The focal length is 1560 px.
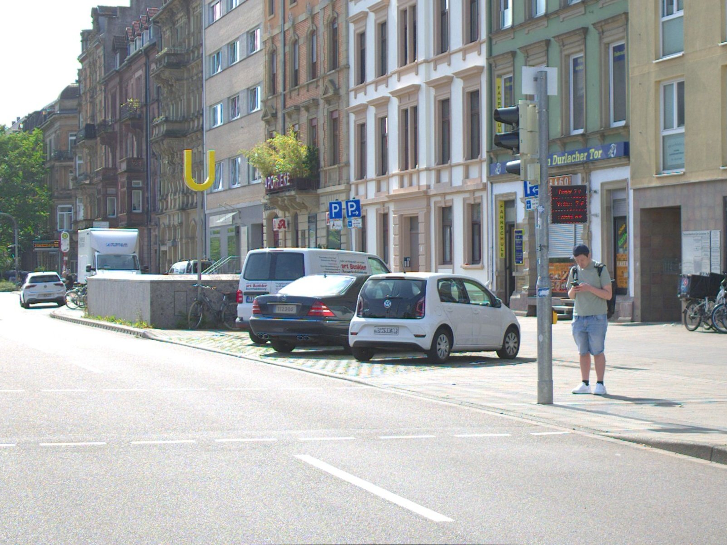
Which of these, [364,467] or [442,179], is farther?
[442,179]

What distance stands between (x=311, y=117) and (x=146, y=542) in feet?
199

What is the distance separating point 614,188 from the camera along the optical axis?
40.6 m

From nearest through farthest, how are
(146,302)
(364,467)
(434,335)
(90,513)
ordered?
1. (90,513)
2. (364,467)
3. (434,335)
4. (146,302)

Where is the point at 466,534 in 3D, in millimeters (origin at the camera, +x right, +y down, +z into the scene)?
(582, 1468, 8765)

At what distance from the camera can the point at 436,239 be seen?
52.7m

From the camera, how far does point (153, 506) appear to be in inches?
377

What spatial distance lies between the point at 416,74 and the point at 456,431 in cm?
4173

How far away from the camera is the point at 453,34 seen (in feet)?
170

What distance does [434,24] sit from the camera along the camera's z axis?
52.9 meters

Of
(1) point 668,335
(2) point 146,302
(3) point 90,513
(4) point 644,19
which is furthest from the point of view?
(2) point 146,302

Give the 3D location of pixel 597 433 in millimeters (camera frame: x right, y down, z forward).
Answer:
(2110, 1440, 14023)

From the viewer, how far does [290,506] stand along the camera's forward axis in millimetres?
9727

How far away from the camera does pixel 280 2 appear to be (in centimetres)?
7289

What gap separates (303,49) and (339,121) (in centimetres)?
695

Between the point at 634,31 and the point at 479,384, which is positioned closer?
the point at 479,384

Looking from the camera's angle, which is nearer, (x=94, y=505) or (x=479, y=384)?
(x=94, y=505)

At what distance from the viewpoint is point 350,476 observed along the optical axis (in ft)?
36.0

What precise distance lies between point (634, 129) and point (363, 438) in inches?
1068

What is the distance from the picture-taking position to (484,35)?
163ft

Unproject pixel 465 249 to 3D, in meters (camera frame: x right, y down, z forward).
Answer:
(3.35, -0.76, 51.22)

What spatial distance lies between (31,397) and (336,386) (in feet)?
13.9

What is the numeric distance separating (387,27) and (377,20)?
3.02ft
